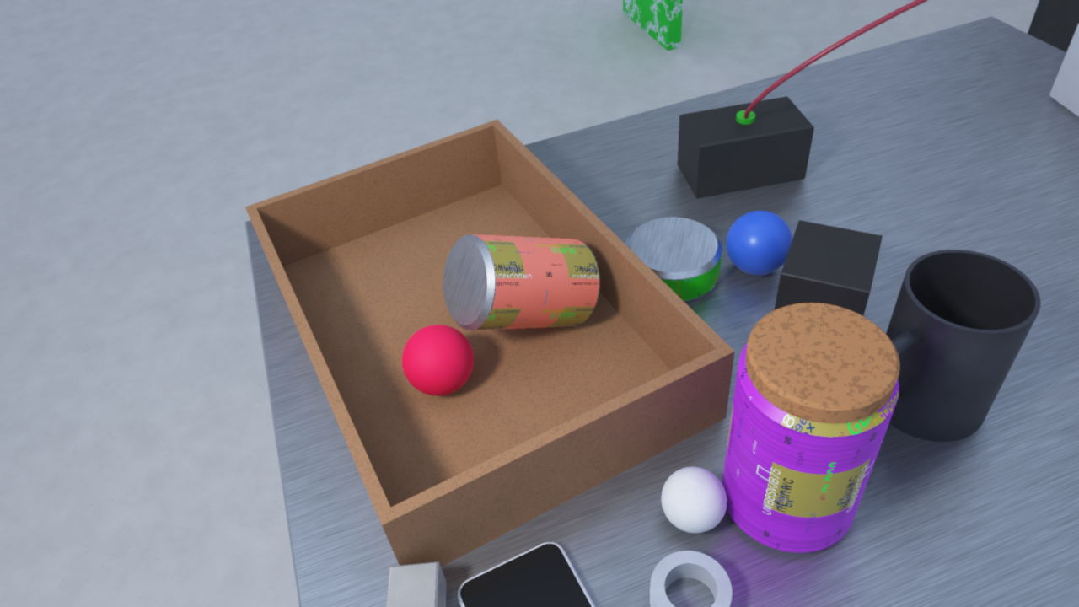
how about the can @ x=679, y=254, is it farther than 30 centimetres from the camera Yes
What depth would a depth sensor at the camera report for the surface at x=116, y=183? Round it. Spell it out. Two hundred six centimetres
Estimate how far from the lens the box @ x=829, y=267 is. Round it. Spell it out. Fifty-nine centimetres
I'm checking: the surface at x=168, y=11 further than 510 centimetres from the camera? No
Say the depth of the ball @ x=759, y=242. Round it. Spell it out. Sixty-six centimetres
